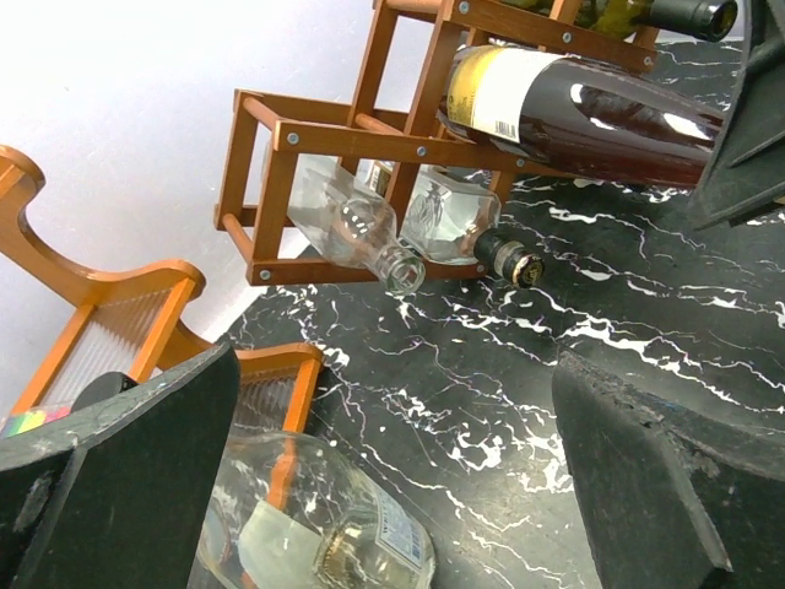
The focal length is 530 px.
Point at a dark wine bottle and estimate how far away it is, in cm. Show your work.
Position in the image: (567, 113)
Endpoints: (564, 170), (595, 64)
Span in the image = √((595 − 564)² + (170 − 64)²) = 110 px
Actual span ≈ 6.7 cm
Distance = focal length × actual span / span in the image = 530 × 6.7 / 110 = 32.3 cm
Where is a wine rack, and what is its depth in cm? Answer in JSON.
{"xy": [353, 131], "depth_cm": 37.9}
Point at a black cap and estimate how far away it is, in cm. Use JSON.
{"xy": [505, 257], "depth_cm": 40.5}
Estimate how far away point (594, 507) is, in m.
0.12
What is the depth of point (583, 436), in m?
0.12
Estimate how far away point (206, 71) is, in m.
0.58
